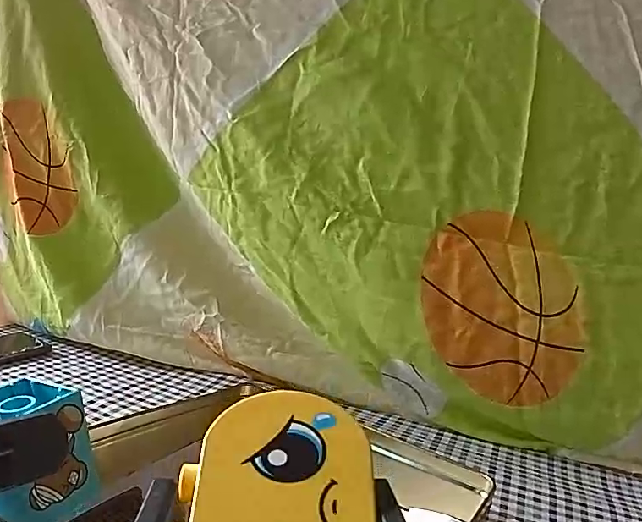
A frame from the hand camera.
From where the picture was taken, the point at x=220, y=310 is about 0.51 meters away.
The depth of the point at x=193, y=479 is 0.10 meters.
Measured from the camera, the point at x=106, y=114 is 0.52 meters away.
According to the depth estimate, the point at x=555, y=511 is 0.34 meters from the camera.
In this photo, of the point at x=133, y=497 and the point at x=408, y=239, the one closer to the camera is the point at x=133, y=497.
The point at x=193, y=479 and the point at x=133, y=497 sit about 0.18 meters from each other.
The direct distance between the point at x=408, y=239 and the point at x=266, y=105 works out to 0.17 meters.
